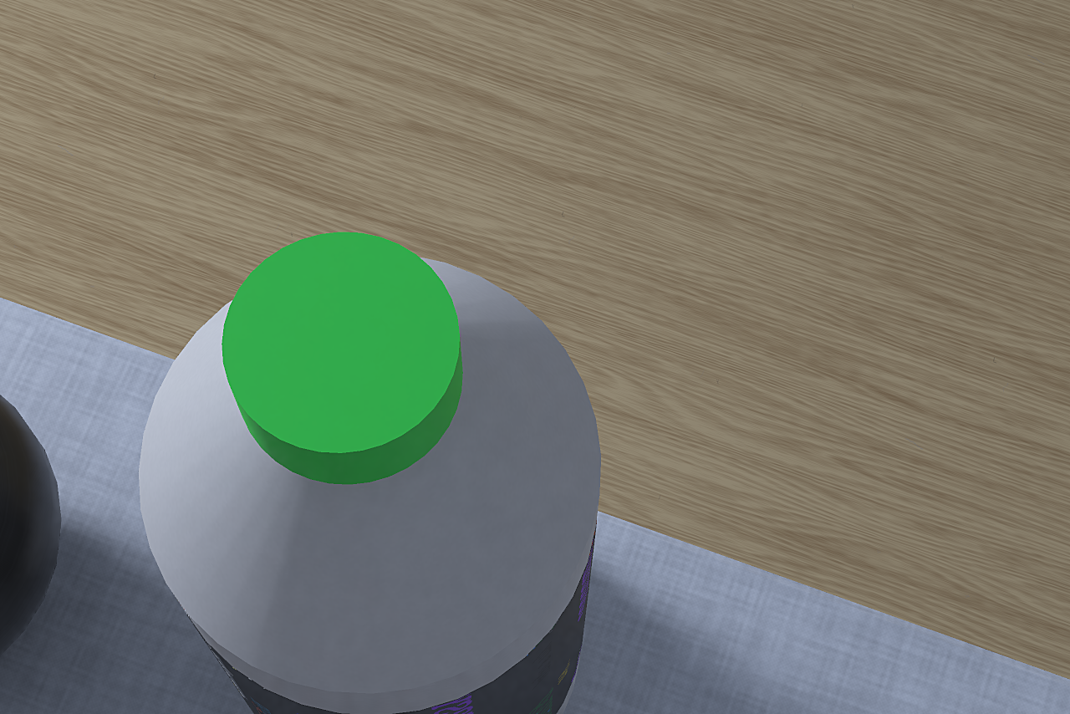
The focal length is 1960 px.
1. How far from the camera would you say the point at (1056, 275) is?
132.9 centimeters.
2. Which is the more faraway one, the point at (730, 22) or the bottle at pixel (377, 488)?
The point at (730, 22).
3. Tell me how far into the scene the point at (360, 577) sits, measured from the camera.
26.8 centimeters.
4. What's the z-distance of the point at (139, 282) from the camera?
132.4 centimeters.
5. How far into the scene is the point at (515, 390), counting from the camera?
27.8 centimeters.
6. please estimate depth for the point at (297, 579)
27.0 centimeters.
